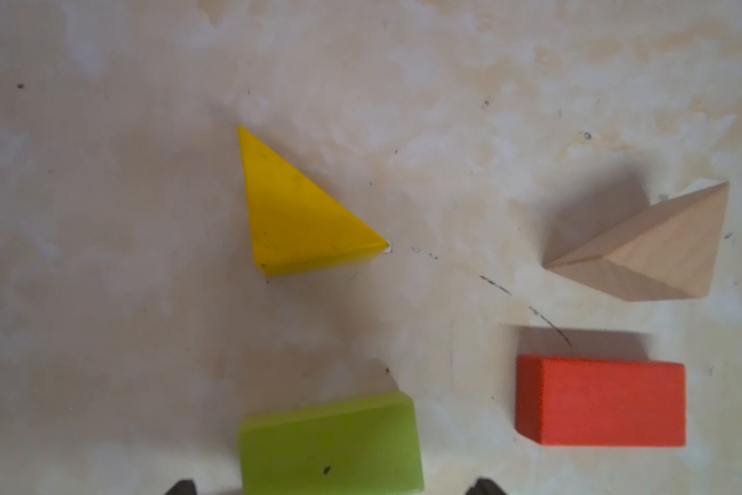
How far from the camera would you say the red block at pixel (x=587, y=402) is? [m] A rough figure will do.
about 0.13 m
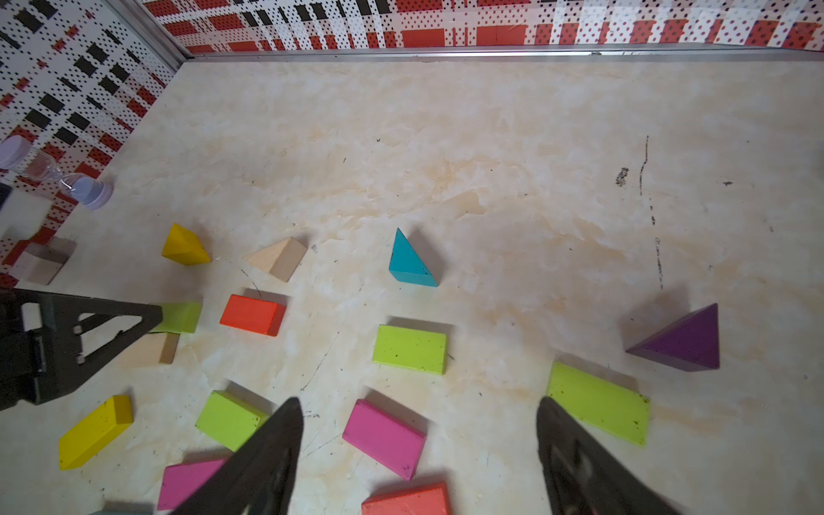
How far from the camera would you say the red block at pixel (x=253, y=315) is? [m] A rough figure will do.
about 0.28 m
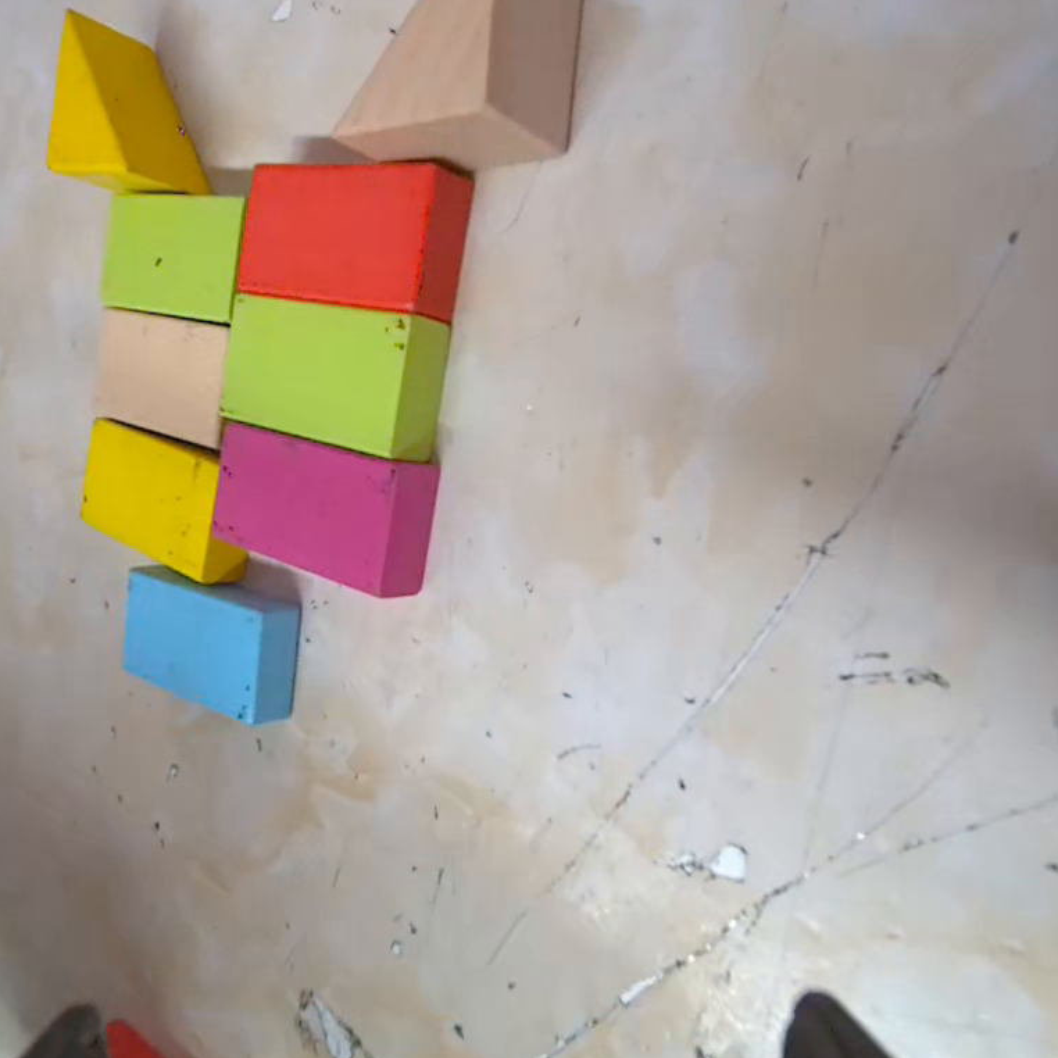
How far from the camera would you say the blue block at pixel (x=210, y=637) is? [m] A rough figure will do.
about 0.25 m
